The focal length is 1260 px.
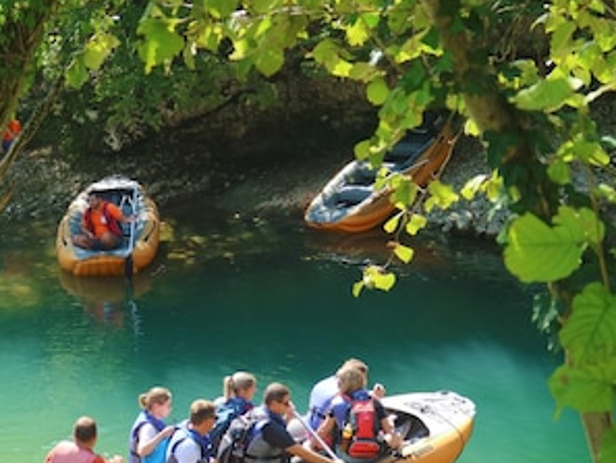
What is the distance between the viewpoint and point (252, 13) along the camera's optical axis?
104 inches

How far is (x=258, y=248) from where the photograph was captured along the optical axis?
16.7m

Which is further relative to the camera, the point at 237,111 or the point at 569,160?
the point at 237,111

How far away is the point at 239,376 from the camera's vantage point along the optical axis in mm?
8828

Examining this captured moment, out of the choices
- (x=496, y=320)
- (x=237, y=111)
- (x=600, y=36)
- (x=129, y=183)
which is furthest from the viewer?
(x=237, y=111)

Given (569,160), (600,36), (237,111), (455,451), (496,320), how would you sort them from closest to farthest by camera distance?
(569,160)
(600,36)
(455,451)
(496,320)
(237,111)

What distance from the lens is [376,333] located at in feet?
43.0

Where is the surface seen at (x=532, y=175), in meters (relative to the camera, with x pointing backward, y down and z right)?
(-1.80, -0.08, 0.31)

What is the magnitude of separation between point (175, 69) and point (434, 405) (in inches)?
389

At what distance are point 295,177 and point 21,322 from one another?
274 inches

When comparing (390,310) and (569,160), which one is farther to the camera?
(390,310)

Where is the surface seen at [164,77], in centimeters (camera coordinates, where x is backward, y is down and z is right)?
(-1823, -221, -206)

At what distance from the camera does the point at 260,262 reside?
52.3ft

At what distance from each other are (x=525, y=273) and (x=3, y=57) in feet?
12.7

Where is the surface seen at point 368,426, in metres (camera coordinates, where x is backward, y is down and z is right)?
(-8.99, 1.39, 0.43)

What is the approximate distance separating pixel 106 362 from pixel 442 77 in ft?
35.0

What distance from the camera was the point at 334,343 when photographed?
41.9 ft

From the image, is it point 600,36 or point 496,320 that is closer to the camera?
point 600,36

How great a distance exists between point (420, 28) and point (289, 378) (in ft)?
31.3

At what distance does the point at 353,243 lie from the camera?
16635mm

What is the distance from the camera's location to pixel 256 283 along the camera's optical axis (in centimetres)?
1498

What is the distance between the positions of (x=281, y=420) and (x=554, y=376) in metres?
6.98

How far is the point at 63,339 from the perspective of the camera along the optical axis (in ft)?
42.6
